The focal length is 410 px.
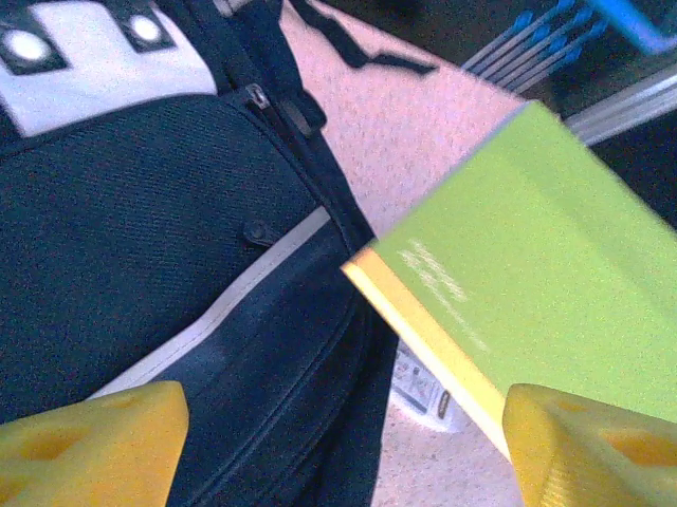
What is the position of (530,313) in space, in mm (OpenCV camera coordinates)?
(76, 24, 162)

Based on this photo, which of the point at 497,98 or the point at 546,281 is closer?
the point at 546,281

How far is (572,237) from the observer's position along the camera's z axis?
7.32 inches

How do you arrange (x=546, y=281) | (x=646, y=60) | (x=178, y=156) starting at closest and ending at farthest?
(x=546, y=281), (x=178, y=156), (x=646, y=60)

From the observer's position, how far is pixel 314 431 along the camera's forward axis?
0.21 m

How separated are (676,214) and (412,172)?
433 mm

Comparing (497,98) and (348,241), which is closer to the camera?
(348,241)

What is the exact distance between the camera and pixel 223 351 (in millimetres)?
187

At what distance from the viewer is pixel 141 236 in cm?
18.5

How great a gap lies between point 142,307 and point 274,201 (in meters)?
0.09

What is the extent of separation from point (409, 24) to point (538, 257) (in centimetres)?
35.6

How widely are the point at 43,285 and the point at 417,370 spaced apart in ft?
0.86

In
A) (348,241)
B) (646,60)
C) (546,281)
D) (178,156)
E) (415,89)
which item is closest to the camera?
(546,281)

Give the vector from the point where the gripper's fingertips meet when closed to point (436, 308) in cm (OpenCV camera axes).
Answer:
(3.4, -1.4, 5.3)

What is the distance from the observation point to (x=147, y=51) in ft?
0.72

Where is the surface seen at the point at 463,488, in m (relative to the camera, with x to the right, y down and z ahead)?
(0.102, 0.193, 0.333)

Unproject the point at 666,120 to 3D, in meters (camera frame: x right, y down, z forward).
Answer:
(0.468, -0.188, 0.581)

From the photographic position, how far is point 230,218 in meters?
0.22

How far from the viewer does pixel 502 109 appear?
54.9cm

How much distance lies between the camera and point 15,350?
0.15 m

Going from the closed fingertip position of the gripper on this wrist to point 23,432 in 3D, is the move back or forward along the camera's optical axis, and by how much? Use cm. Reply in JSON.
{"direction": "back", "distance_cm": 2.5}

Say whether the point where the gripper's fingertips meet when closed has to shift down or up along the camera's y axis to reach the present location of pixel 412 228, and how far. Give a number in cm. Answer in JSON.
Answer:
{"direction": "up", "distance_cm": 4.3}

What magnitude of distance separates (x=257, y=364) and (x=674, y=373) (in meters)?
0.19

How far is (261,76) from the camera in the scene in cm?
27.2

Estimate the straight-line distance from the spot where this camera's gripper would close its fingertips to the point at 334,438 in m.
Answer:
0.14

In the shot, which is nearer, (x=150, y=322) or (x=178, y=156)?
(x=150, y=322)

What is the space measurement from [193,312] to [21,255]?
2.71 inches
